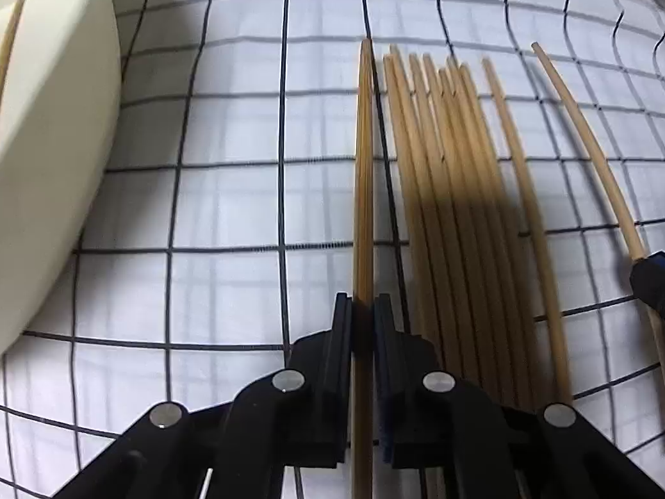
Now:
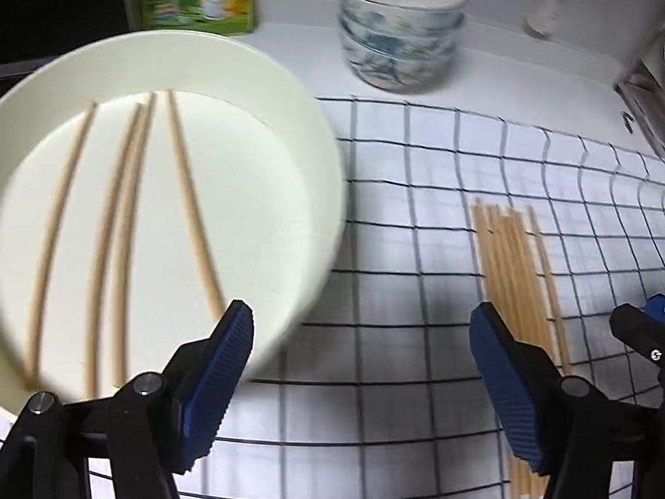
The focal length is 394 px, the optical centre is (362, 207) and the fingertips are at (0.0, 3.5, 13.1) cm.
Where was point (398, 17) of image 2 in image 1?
out of view
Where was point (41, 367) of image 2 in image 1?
out of view
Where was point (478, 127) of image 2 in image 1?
out of view
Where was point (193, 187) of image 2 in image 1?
[1, 92]
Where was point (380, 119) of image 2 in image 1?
out of view
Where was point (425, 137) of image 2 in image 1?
out of view
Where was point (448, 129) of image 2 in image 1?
out of view
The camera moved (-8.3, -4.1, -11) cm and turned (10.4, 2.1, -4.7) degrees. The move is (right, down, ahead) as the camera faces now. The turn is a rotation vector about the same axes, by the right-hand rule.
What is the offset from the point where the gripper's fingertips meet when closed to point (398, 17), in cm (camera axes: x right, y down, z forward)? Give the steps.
Same point in image 1: out of view, so can't triangulate
Estimated depth ≈ 29.7 cm
Right of the camera ≈ 3.0 cm
Down from the camera ≈ -15.7 cm
From the fingertips = (right, down, depth) − fingertips = (3.0, -15.7, 29.7) − (0.0, 3.5, 13.1) = (3.0, -19.2, 16.6) cm
If I closed now, would that point be between the fingertips? no
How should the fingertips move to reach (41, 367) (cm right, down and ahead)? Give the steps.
Same point in image 1: out of view, so can't triangulate
Estimated depth ≈ 16.6 cm
Right of the camera ≈ -19.8 cm
Down from the camera ≈ 9.8 cm
From the fingertips = (right, down, depth) − fingertips = (-19.8, 9.8, 16.6) − (0.0, 3.5, 13.1) = (-19.8, 6.3, 3.5) cm
If I closed now, would that point be between the fingertips? no
